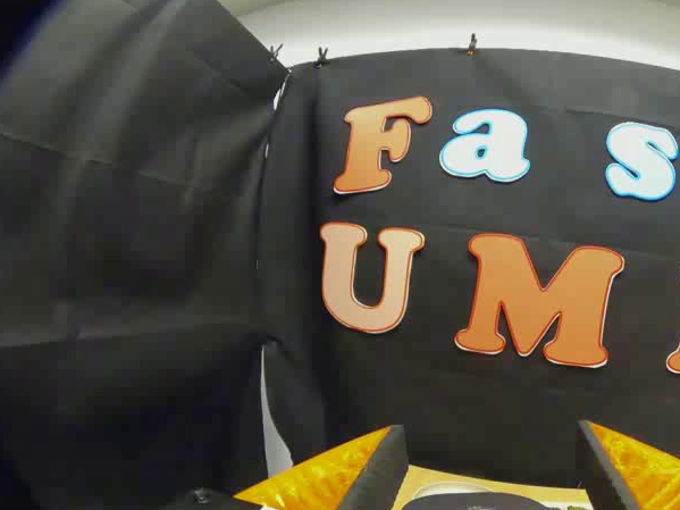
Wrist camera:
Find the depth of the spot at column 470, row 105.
Close to 87.2 centimeters.
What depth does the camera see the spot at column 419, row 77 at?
About 96.8 centimeters from the camera.
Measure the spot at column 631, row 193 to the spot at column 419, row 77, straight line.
It comes to 71.8 centimeters.
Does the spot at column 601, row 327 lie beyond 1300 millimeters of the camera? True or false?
False
